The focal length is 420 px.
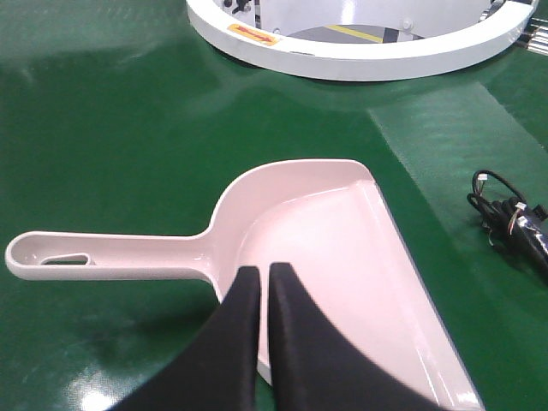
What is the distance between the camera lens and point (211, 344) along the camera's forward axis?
77 mm

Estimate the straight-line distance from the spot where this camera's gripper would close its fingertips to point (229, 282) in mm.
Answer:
220

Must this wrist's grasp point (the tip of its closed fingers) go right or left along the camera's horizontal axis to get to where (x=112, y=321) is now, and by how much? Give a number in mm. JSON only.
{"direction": "left", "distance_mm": 118}

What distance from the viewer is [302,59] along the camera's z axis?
0.550 meters

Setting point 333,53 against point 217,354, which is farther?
point 333,53

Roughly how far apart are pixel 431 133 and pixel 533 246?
0.177 m

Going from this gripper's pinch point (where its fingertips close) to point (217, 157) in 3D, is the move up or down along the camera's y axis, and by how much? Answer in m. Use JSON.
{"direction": "up", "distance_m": 0.062}

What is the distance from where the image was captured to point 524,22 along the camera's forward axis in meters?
0.600

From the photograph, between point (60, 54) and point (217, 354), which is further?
point (60, 54)

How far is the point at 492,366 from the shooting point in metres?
0.298

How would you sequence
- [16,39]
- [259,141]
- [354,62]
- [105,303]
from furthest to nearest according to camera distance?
[16,39] → [354,62] → [259,141] → [105,303]

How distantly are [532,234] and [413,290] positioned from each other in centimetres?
10.9

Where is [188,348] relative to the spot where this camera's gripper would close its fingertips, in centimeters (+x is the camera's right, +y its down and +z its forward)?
(-1.4, -0.1, -4.4)

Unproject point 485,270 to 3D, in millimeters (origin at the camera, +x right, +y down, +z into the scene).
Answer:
(185, 70, 354)

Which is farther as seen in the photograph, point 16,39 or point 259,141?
point 16,39

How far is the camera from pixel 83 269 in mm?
263

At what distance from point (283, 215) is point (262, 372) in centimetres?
15.4

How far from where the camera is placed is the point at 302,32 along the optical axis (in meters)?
1.079

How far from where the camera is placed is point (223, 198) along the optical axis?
1.094 feet

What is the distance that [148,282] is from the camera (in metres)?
0.357

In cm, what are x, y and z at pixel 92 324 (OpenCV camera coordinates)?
(-13.3, 10.8, 33.3)

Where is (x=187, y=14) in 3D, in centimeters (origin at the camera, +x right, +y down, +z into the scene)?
(-13.1, -29.5, 73.2)

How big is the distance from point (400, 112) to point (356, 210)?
0.173 meters

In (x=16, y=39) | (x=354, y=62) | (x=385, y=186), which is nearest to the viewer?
(x=385, y=186)

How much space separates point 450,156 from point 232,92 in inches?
10.87

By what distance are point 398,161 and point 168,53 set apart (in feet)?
1.261

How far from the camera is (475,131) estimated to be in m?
0.479
